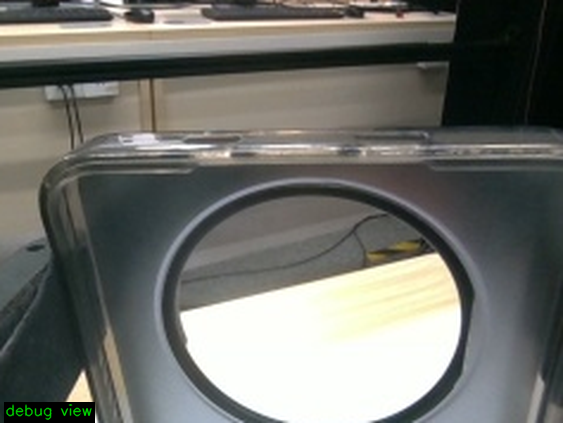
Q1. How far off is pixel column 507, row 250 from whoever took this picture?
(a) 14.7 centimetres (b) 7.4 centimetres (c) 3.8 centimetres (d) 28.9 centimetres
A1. (b)

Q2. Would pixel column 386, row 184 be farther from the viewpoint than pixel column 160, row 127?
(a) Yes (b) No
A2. (b)

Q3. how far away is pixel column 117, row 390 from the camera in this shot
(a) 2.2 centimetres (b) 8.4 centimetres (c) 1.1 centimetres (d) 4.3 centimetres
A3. (b)

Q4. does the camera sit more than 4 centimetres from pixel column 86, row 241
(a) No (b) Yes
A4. (b)

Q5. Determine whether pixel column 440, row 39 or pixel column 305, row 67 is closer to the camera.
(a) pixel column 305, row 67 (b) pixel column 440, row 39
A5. (a)

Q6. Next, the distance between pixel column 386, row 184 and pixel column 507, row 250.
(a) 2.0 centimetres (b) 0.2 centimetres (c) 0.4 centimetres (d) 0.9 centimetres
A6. (a)

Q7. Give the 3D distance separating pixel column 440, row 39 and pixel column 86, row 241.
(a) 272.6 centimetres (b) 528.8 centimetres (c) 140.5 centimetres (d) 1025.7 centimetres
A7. (c)

